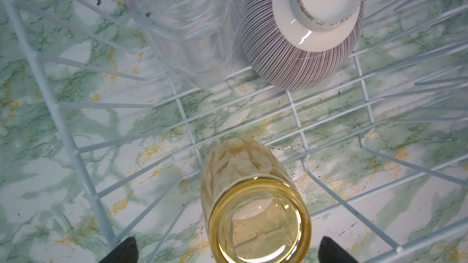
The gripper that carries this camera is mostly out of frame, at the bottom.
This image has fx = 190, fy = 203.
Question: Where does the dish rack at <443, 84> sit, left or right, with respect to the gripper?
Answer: right

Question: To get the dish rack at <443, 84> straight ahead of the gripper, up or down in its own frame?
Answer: up

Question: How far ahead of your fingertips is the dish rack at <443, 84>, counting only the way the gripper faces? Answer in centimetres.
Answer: 16.9 cm

